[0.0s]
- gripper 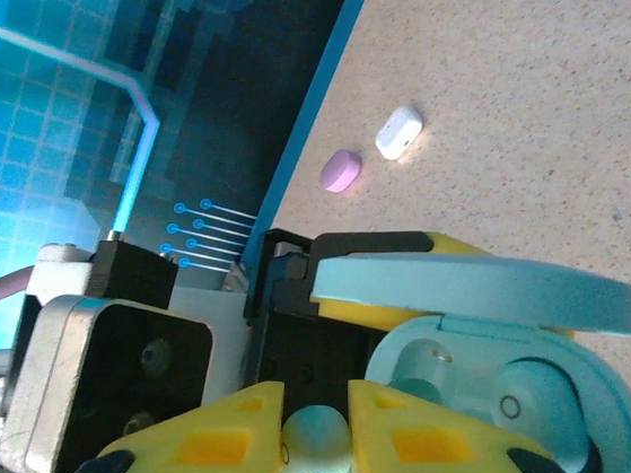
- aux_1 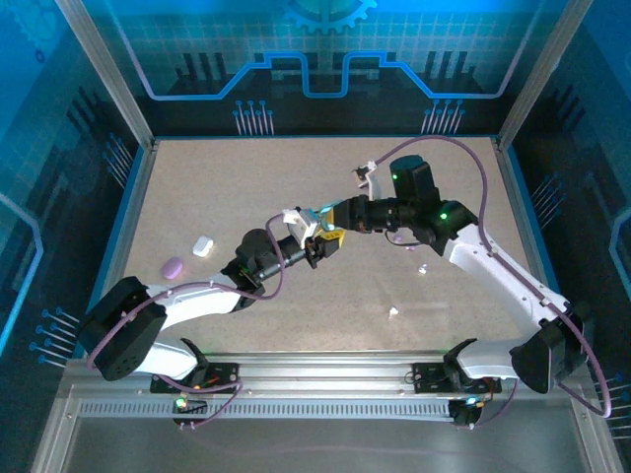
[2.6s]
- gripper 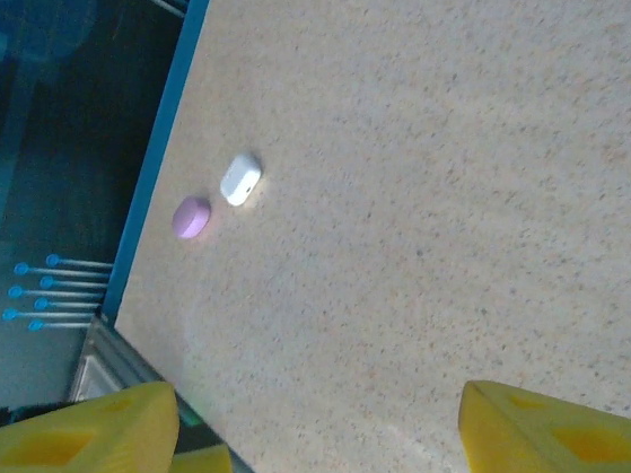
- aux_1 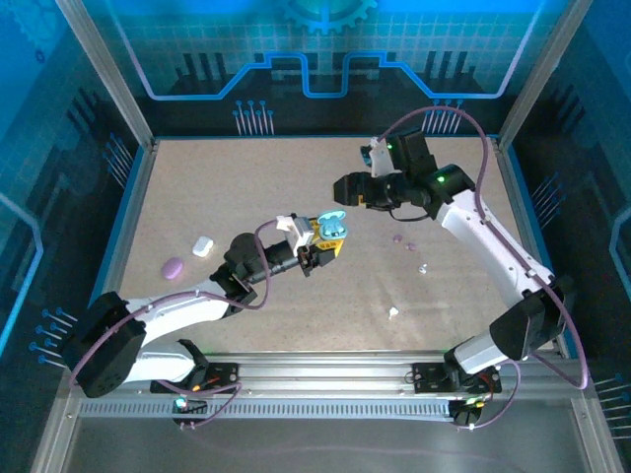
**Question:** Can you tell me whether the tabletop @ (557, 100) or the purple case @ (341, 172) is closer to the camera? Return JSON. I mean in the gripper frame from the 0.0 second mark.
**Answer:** {"result": "tabletop"}

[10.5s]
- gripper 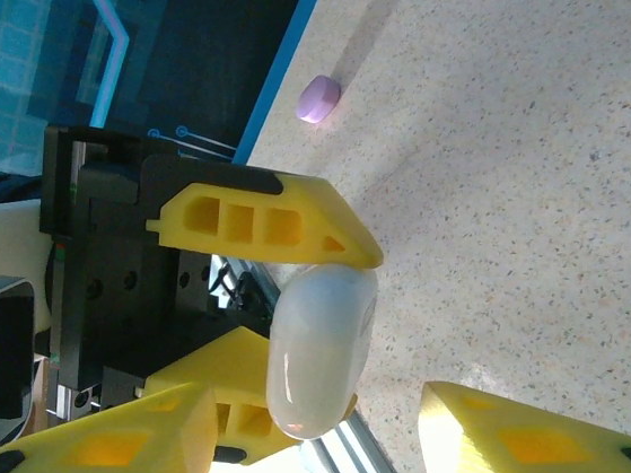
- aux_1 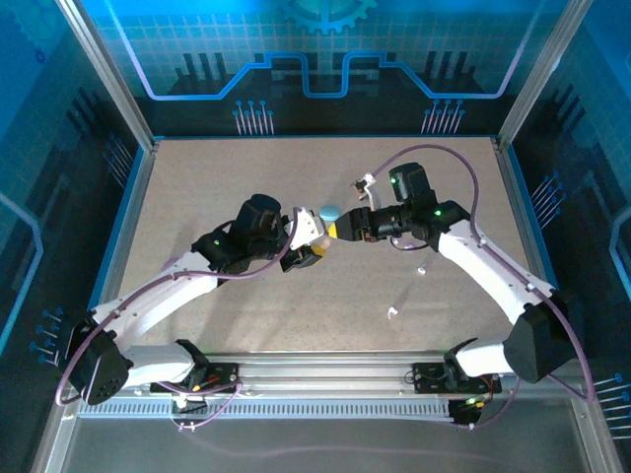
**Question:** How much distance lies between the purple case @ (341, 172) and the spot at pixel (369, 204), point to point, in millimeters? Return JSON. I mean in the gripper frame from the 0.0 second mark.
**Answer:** {"result_mm": 56}

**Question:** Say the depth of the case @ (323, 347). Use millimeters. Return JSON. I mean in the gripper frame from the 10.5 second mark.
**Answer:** {"result_mm": 102}

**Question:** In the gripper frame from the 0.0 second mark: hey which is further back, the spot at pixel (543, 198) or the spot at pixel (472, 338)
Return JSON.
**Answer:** {"result": "spot at pixel (543, 198)"}

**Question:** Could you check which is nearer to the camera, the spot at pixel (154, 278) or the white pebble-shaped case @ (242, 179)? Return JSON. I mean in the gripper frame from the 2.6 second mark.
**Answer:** {"result": "white pebble-shaped case @ (242, 179)"}

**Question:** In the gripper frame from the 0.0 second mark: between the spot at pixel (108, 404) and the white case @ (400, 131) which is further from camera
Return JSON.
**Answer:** {"result": "white case @ (400, 131)"}

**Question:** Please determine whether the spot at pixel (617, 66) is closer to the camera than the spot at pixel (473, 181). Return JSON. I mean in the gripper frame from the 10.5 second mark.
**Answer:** {"result": true}

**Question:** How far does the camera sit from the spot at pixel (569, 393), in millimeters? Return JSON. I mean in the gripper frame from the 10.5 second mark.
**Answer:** {"result_mm": 270}

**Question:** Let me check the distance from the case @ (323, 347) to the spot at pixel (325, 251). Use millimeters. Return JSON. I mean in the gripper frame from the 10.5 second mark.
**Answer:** {"result_mm": 31}

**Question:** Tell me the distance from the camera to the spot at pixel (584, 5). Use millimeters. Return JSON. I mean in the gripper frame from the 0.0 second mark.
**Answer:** {"result_mm": 369}

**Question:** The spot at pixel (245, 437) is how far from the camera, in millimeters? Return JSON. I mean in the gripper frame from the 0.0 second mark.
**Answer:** {"result_mm": 68}

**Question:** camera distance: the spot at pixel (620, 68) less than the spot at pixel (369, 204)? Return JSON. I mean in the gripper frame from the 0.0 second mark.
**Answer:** {"result": true}

